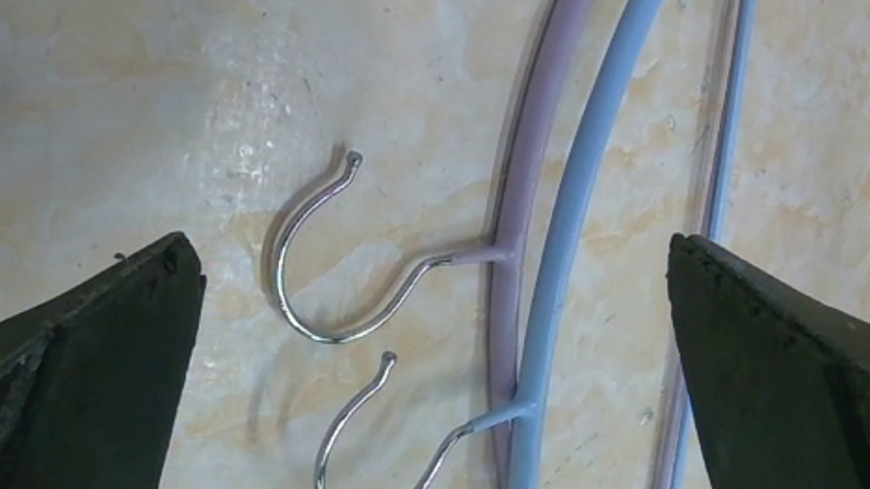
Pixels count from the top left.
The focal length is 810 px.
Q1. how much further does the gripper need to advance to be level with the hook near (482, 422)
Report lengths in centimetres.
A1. 1.8 cm

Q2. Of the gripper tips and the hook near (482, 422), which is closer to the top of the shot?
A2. the gripper tips

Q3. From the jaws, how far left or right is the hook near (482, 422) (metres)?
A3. 0.015 m right

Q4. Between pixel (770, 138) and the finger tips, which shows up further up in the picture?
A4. pixel (770, 138)

